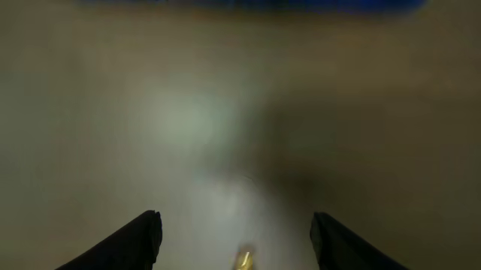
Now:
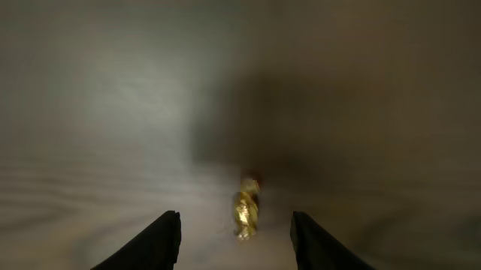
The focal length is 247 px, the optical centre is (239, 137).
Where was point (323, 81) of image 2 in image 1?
[405, 180]
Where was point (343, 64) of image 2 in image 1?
[423, 167]
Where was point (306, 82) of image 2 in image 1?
[389, 181]
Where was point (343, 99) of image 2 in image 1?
[424, 197]
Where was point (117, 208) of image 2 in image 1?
out of view
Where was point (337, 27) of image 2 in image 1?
[417, 135]
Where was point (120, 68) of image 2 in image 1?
[234, 162]
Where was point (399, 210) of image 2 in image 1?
out of view
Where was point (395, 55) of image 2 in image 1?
[473, 161]
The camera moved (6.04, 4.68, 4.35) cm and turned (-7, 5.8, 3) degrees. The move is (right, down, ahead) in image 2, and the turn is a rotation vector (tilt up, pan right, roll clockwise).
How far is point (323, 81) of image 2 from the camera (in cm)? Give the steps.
In image 1: (405, 180)
Lens distortion: small
With the camera's turn undone = (405, 180) rotated by (7, -5.8, -3) degrees = (370, 140)
Shift in y = 140 − 81 = 59 px
Pixels from centre = 140 − 137 = 3 px
Depth = (focal length × move down − pixels from centre × move ahead) / shift = (247 × 4.68 − 3 × 4.35) / 59 = (1155.96 − 13.05) / 59 = 1142.91 / 59 = 19.4 cm
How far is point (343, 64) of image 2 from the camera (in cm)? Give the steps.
In image 1: (423, 167)
Lens distortion: small
With the camera's turn undone = (423, 167) rotated by (7, -5.8, -3) degrees = (386, 127)
Shift in y = 127 − 64 = 63 px
Pixels from centre = 127 − 137 = -10 px
Depth = (focal length × move down − pixels from centre × move ahead) / shift = (247 × 4.68 − (-10) × 4.35) / 63 = (1155.96 − (-43.5)) / 63 = 1199.46 / 63 = 19.0 cm
